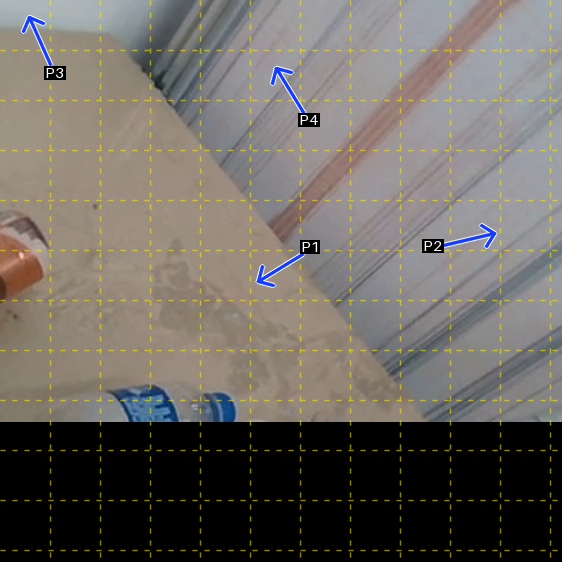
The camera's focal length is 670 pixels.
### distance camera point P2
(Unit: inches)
28.4 in

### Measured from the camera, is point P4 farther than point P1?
yes

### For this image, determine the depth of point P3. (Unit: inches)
29.3 in

